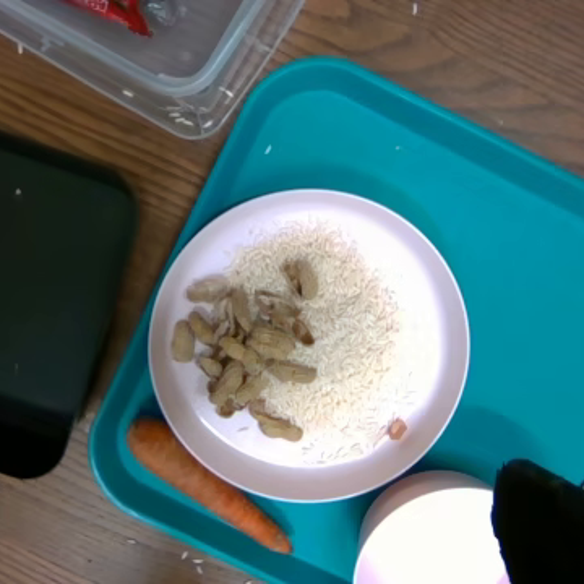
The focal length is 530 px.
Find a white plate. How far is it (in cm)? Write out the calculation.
Location: (255, 461)
Edges: (150, 345), (468, 345)
Size in the image = 468 − 150 = 318 px
Actual size ≈ 18.6 cm
Distance = focal length × actual size / size in the image = 530 × 18.6 / 318 = 31.0 cm
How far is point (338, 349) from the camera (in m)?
0.311
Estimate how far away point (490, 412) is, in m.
0.327
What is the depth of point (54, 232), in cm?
32.2
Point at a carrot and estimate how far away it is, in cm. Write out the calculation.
Location: (158, 451)
Edges: (133, 425), (268, 547)
Size in the image = √((268 − 133)² + (547 − 425)²) = 182 px
Actual size ≈ 11.5 cm
Distance = focal length × actual size / size in the image = 530 × 11.5 / 182 = 33.5 cm
